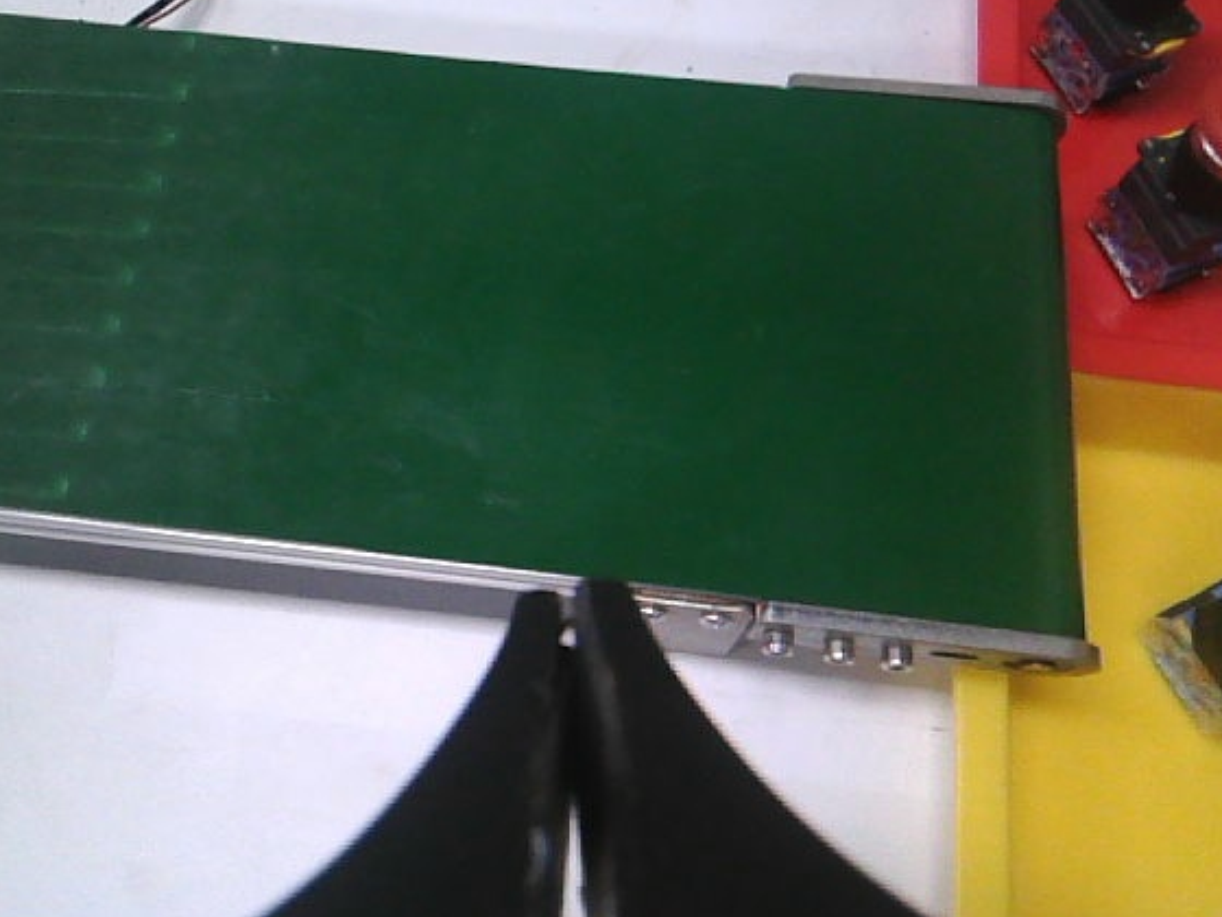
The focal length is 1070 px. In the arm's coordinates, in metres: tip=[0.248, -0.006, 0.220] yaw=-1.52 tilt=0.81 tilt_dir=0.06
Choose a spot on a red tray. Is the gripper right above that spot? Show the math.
Red tray: at (1203, 335)
Where the gripper would land: (606, 787)
Error right in the image ~ 0.196 m
Error up in the image ~ 0.138 m
Image right, in the arm's axes = (cos(yaw), sin(yaw)) = (cos(-1.52), sin(-1.52)) = (0.051, -0.999)
Image up, in the arm's axes = (-sin(yaw), cos(yaw)) = (0.999, 0.051)
Move = error right * image right + error up * image up = 0.196 * (0.051, -0.999) + 0.138 * (0.999, 0.051) = (0.148, -0.189) m
New position = tip + move = (0.248, -0.006) + (0.148, -0.189) = (0.396, -0.195) m
Length of the move = sqrt(0.148**2 + (-0.189)**2) = 0.240 m
Lined up (within 0.02 m)? 0.240 >= 0.02, so no
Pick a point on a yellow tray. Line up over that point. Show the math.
Yellow tray: at (1107, 815)
Where the gripper would land: (606, 787)
Error right in the image ~ 0.136 m
Error up in the image ~ -0.004 m
Image right, in the arm's axes = (cos(yaw), sin(yaw)) = (cos(-1.52), sin(-1.52)) = (0.051, -0.999)
Image up, in the arm's axes = (-sin(yaw), cos(yaw)) = (0.999, 0.051)
Move = error right * image right + error up * image up = 0.136 * (0.051, -0.999) + (-0.004) * (0.999, 0.051) = (0.003, -0.136) m
New position = tip + move = (0.248, -0.006) + (0.003, -0.136) = (0.251, -0.142) m
Length of the move = sqrt(0.003**2 + (-0.136)**2) = 0.136 m
Already lined up (within 0.02 m)? 0.136 >= 0.02, so no
